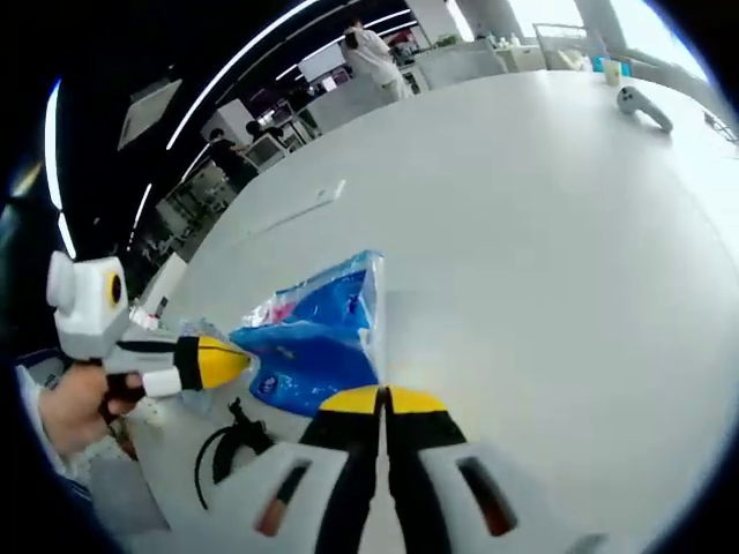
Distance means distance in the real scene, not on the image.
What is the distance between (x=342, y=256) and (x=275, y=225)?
224mm

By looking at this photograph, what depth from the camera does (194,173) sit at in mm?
3930

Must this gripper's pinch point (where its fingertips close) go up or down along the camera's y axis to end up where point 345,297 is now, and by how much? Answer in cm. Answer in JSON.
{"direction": "up", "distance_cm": 4.5}

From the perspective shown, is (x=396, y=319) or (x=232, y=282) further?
(x=232, y=282)

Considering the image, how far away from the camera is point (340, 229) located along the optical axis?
273 millimetres

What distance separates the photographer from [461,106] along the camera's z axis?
0.38 meters

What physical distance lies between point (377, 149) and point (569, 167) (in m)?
0.33

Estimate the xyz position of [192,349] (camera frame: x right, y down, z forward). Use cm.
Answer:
(-14.6, 5.4, 14.1)

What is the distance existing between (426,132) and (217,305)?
0.45 metres

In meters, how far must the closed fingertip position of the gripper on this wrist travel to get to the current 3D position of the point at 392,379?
0.01

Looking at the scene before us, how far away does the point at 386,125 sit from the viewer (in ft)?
1.60

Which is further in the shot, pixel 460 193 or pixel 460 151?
pixel 460 151

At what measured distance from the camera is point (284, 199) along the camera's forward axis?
1.516 feet

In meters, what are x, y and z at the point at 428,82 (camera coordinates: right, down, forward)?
(0.247, -0.996, 0.898)

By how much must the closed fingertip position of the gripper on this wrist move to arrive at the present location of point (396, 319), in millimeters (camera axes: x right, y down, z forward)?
(0, -29, 38)

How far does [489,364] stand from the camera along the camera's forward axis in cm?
11.9

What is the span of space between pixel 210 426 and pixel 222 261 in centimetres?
37.0

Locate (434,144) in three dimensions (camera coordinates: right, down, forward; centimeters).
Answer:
(8.0, -19.7, 30.7)

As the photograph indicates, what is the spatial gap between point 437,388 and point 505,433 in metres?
0.05

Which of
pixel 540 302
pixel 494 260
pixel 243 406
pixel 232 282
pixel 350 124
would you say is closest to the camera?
pixel 540 302

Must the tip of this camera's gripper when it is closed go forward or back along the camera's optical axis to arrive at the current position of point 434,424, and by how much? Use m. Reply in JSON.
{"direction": "back", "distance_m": 0.051}

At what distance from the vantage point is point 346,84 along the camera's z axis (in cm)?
106.6

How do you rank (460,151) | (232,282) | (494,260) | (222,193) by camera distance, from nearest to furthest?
(494,260)
(460,151)
(232,282)
(222,193)

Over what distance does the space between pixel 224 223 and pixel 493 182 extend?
827 mm

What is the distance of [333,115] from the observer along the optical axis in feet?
3.85

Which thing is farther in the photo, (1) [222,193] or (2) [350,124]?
(1) [222,193]

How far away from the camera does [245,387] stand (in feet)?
0.63
